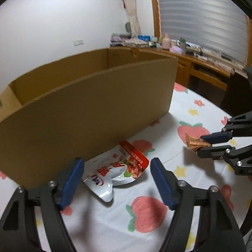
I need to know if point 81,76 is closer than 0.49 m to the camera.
Yep
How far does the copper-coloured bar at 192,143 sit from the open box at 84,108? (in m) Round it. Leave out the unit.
0.15
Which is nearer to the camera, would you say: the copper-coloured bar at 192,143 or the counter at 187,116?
copper-coloured bar
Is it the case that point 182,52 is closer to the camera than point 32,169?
Nope
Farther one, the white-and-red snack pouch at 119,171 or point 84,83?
white-and-red snack pouch at 119,171
